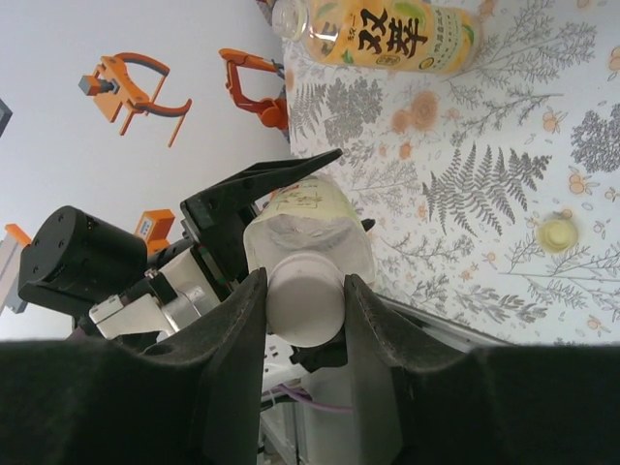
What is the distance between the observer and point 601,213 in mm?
307

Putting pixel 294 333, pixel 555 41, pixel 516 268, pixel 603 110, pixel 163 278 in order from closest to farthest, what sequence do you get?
pixel 294 333, pixel 163 278, pixel 603 110, pixel 555 41, pixel 516 268

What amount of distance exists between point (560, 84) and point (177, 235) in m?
0.65

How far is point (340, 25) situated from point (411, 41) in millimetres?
74

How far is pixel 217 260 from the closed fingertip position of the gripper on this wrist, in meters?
0.12

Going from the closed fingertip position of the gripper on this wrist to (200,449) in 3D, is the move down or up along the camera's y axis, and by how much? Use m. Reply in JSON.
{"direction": "down", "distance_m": 0.019}

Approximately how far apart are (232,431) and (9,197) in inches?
28.45

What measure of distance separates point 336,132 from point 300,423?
27.72 inches

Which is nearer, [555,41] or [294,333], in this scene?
[294,333]

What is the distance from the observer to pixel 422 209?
0.48 meters

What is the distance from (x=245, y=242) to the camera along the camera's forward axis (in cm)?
18.0

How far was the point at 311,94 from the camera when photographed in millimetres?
678

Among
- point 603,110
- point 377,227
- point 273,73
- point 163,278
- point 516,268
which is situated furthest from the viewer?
point 273,73

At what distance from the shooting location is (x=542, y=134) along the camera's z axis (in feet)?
1.11

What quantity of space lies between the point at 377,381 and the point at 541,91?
1.163 feet

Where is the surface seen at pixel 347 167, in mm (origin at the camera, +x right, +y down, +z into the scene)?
(57, -102, 612)

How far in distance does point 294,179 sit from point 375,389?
0.21m

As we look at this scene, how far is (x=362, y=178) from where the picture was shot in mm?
579

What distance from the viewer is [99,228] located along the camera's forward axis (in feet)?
0.87

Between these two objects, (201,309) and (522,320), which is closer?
(201,309)

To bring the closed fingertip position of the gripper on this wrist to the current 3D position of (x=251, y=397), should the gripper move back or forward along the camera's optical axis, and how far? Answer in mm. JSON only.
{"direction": "back", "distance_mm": 44}

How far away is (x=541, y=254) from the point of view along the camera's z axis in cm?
35.5

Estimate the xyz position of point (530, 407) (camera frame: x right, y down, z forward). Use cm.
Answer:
(1.8, 1.5, 3.2)

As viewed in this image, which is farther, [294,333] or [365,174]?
[365,174]

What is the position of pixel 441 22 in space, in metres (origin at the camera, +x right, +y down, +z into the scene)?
(0.119, -0.191, 0.346)

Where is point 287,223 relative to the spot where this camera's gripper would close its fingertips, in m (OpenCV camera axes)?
(-0.009, -0.023, 0.023)

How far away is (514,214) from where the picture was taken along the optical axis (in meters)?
0.37
